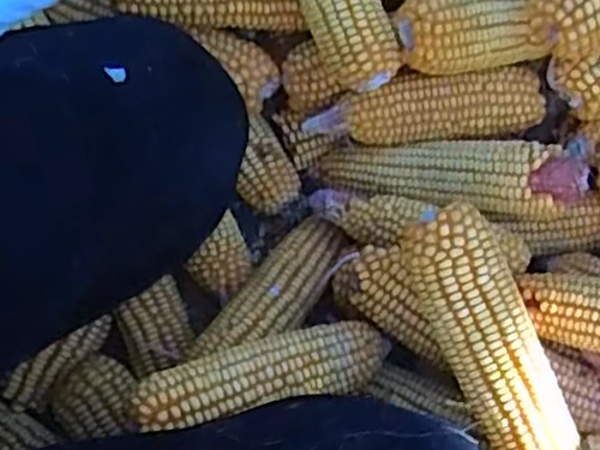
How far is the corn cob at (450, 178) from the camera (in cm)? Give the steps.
Edge pixels: (324, 180), (588, 180)
True size ≈ 18.9 cm
Size in the image = 588 - 324 = 264 px
Focal length ≈ 800 px
Depth = focal length × true size / size in the image = 800 × 18.9 / 264 = 57.3 cm
